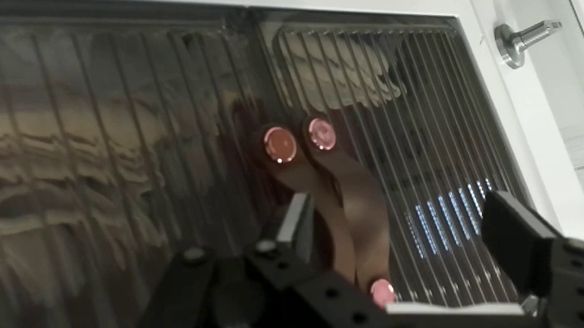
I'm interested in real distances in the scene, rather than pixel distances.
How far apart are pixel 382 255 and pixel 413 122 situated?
0.12m

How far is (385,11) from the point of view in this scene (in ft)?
0.92

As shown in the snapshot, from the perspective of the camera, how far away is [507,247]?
13.5 centimetres

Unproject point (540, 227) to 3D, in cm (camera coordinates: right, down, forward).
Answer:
(7.8, 2.0, 12.6)

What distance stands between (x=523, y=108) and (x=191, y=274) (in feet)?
2.67

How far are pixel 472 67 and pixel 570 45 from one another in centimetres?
130.0

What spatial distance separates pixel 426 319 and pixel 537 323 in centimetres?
2.4

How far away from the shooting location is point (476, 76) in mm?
311

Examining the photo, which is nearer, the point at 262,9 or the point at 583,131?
the point at 262,9

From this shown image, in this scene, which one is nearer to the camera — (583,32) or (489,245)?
(489,245)

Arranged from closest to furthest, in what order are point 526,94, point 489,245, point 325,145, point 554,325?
point 554,325, point 489,245, point 325,145, point 526,94

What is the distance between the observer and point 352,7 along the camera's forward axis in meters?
0.26

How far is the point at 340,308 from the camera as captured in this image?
0.09 meters

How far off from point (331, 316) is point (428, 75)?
0.24 metres

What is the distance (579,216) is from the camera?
0.78m

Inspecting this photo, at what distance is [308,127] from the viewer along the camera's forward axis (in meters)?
0.19

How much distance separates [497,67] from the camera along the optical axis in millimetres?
751

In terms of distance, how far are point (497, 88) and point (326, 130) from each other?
196 mm

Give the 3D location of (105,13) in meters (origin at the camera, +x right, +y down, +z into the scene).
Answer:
(-0.073, -0.059, 0.169)

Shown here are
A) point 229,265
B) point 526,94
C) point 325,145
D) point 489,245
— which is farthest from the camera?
point 526,94

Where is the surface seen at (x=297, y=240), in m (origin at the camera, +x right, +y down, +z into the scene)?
(0.002, 0.024, 0.128)

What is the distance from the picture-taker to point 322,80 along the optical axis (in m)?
0.23
